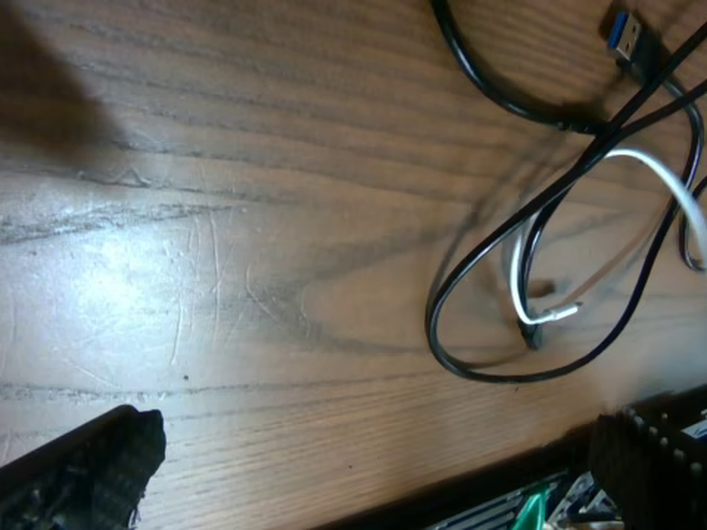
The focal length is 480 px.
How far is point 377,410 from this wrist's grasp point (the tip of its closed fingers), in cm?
14.1

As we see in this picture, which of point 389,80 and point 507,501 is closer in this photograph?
point 389,80

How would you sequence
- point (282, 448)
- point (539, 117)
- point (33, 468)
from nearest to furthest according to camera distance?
point (33, 468) < point (539, 117) < point (282, 448)

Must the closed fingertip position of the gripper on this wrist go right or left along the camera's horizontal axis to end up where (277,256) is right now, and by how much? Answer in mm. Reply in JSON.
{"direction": "left", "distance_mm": 29}

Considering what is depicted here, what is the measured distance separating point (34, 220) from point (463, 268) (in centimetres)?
14.6

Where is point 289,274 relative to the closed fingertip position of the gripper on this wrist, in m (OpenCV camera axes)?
(-0.026, -0.031, 0.068)

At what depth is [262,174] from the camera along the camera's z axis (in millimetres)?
139

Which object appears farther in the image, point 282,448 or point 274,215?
point 282,448

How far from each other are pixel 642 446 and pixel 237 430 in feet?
0.501

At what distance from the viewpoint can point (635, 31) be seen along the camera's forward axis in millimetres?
170

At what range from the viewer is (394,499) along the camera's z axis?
29.4cm

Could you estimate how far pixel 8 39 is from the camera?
0.099 metres

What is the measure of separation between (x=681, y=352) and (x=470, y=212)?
33.1cm

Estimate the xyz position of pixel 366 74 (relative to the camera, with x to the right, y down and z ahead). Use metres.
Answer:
(0.004, -0.054, 0.135)

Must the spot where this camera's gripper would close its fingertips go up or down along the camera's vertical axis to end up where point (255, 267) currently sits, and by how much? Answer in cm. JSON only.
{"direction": "up", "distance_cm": 3.3}

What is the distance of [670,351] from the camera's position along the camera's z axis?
38.1cm

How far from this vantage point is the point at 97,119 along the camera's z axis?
11.3cm

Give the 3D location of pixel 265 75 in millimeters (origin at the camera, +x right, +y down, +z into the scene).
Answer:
(-22, -49, 124)

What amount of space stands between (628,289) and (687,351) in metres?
0.182

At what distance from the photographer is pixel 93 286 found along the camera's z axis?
135mm

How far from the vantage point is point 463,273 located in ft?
0.648

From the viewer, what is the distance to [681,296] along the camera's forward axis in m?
0.327

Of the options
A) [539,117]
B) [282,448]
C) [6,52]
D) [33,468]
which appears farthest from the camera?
[282,448]

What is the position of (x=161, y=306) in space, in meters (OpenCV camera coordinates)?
(-0.058, 0.013, 0.148)

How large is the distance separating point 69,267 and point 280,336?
2.83 inches

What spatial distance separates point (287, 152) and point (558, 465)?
1.111ft
